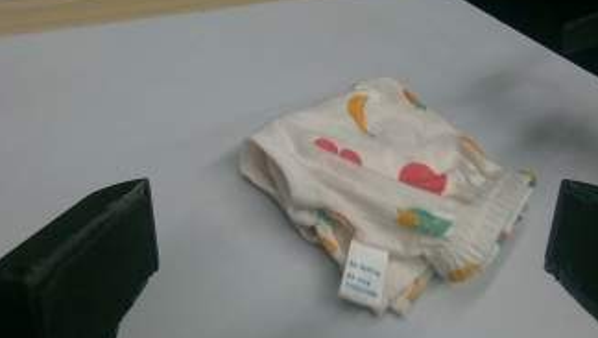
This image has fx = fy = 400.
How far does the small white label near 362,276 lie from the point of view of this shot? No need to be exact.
Approx. 190 mm.
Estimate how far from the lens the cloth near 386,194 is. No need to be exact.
Approx. 205 mm.
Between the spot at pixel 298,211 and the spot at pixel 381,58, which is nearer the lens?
The spot at pixel 298,211.
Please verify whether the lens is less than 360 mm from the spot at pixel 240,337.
Yes.
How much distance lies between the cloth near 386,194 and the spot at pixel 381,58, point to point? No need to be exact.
Approx. 214 mm.
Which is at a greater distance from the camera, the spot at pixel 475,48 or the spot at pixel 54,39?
The spot at pixel 475,48.
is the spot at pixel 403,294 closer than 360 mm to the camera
Yes.
